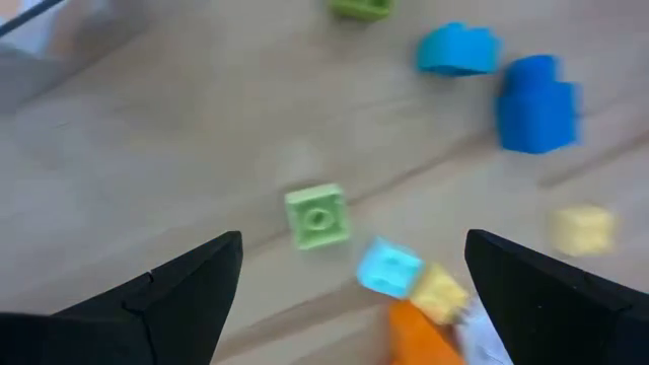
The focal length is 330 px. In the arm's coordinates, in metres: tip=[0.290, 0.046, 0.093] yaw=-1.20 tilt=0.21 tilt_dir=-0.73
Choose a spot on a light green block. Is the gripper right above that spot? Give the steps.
Light green block: pixel (316, 215)
Where the gripper would land: (311, 174)
Gap right in the image ≈ 0.000 m
Gap up in the image ≈ -0.022 m
Image right, in the arm's axes = (cos(yaw), sin(yaw)) = (cos(-1.20), sin(-1.20)) = (0.362, -0.932)
Image up, in the arm's axes = (-sin(yaw), cos(yaw)) = (0.932, 0.362)
Move = gap right × image right + gap up × image up = 0.000 × (0.362, -0.932) + (-0.022) × (0.932, 0.362) = (-0.021, -0.008) m
Target = tip + move = (0.290, 0.046) + (-0.021, -0.008) = (0.269, 0.038) m
Distance to move = √((-0.021)² + (-0.008)²) = 0.022 m
Lined up (within 0.02 m)? 0.022 ≥ 0.02, so no
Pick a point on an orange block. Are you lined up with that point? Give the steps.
Orange block: pixel (424, 337)
Where the gripper would land: (311, 174)
Gap right in the image ≈ 0.071 m
Gap up in the image ≈ -0.111 m
Image right, in the arm's axes = (cos(yaw), sin(yaw)) = (cos(-1.20), sin(-1.20)) = (0.362, -0.932)
Image up, in the arm's axes = (-sin(yaw), cos(yaw)) = (0.932, 0.362)
Move = gap right × image right + gap up × image up = 0.071 × (0.362, -0.932) + (-0.111) × (0.932, 0.362) = (-0.078, -0.106) m
Target = tip + move = (0.290, 0.046) + (-0.078, -0.106) = (0.212, -0.060) m
Distance to move = √((-0.078)² + (-0.106)²) = 0.132 m
Lined up (within 0.02 m)? 0.132 ≥ 0.02, so no
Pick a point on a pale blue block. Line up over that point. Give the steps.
Pale blue block: pixel (387, 268)
Where the gripper would land: (311, 174)
Gap right in the image ≈ 0.047 m
Gap up in the image ≈ -0.062 m
Image right, in the arm's axes = (cos(yaw), sin(yaw)) = (cos(-1.20), sin(-1.20)) = (0.362, -0.932)
Image up, in the arm's axes = (-sin(yaw), cos(yaw)) = (0.932, 0.362)
Move = gap right × image right + gap up × image up = 0.047 × (0.362, -0.932) + (-0.062) × (0.932, 0.362) = (-0.041, -0.066) m
Target = tip + move = (0.290, 0.046) + (-0.041, -0.066) = (0.249, -0.020) m
Distance to move = √((-0.041)² + (-0.066)²) = 0.078 m
Lined up already (within 0.02 m)? 0.078 ≥ 0.02, so no
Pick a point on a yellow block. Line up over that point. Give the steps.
Yellow block: pixel (439, 292)
Where the gripper would land: (311, 174)
Gap right in the image ≈ 0.087 m
Gap up in the image ≈ -0.085 m
Image right, in the arm's axes = (cos(yaw), sin(yaw)) = (cos(-1.20), sin(-1.20)) = (0.362, -0.932)
Image up, in the arm's axes = (-sin(yaw), cos(yaw)) = (0.932, 0.362)
Move = gap right × image right + gap up × image up = 0.087 × (0.362, -0.932) + (-0.085) × (0.932, 0.362) = (-0.048, -0.112) m
Target = tip + move = (0.290, 0.046) + (-0.048, -0.112) = (0.242, -0.066) m
Distance to move = √((-0.048)² + (-0.112)²) = 0.122 m
Lined up already (within 0.02 m)? 0.122 ≥ 0.02, so no
